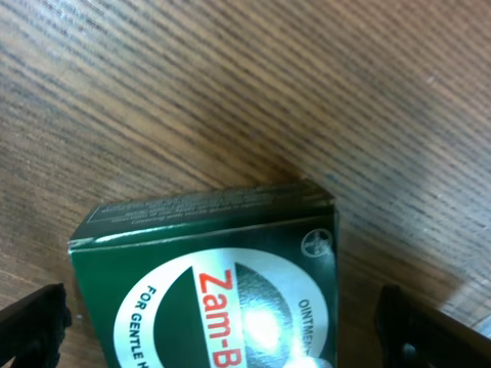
- In the picture from the camera on the wrist, what's the up/down difference between the green Zam-Buk box near x=206, y=267 and the gripper's direction line?
Options: down 0.021 m | up 0.021 m
- up 0.021 m
- Tell me the distance between the camera and the green Zam-Buk box near x=206, y=267.
Options: 0.117 m | 0.077 m | 0.178 m
- 0.077 m
- How far should the hand move laterally to line up with the green Zam-Buk box near x=206, y=267 in meters?
- Left 0.003 m
